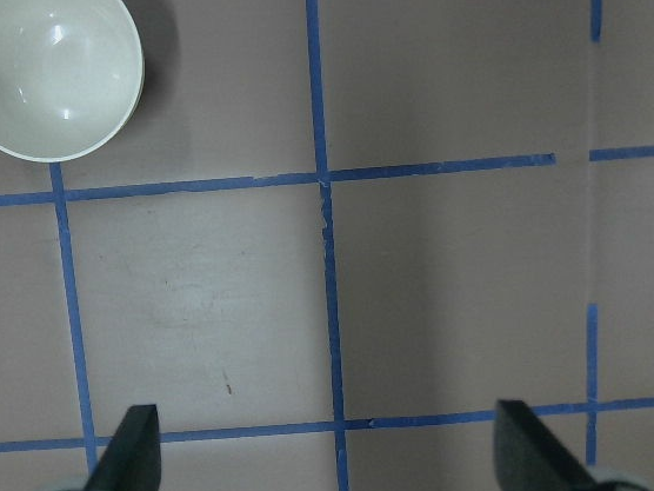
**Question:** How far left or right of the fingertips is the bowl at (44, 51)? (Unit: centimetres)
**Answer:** For the bowl at (44, 51): 22.2 cm left.

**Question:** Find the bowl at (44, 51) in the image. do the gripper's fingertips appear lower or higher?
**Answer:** In the image, the gripper's fingertips appear lower than the bowl at (44, 51).

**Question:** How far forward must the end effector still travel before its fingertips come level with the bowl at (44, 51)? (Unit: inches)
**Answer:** 13.2 in forward.

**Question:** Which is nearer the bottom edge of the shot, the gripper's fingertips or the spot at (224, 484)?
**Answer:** The spot at (224, 484) is closer to the bottom edge than the gripper's fingertips.

